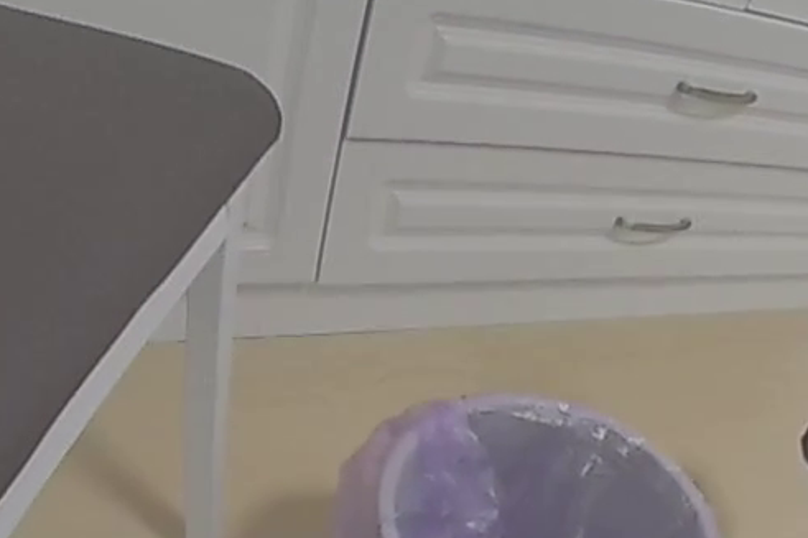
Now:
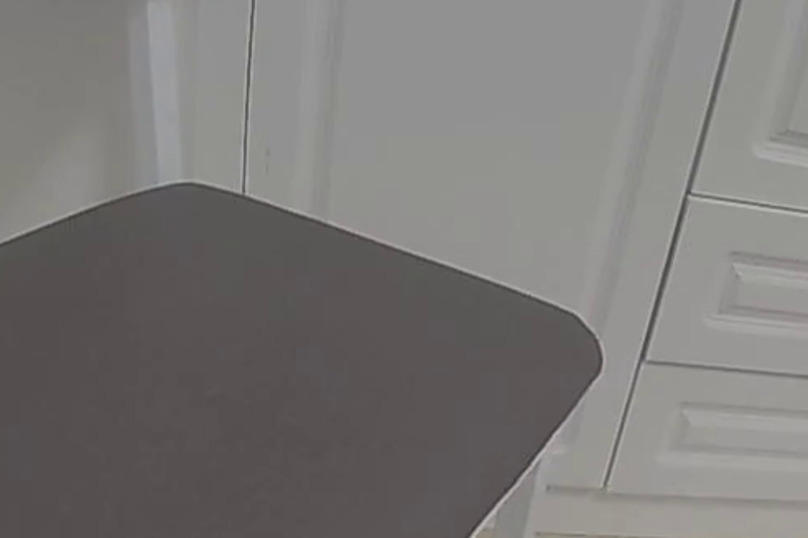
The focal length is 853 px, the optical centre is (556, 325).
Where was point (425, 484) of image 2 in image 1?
[65, 270]
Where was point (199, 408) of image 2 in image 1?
out of view
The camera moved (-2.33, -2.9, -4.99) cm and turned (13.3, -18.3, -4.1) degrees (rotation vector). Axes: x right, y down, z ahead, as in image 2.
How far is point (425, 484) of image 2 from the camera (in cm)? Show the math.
Match in image 1: (65, 270)
Lens distortion: too large to triangulate
Depth by eye ≈ 38.2 cm
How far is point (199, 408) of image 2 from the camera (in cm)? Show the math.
Match in image 1: out of view, so can't triangulate
Depth by eye ≈ 39.2 cm
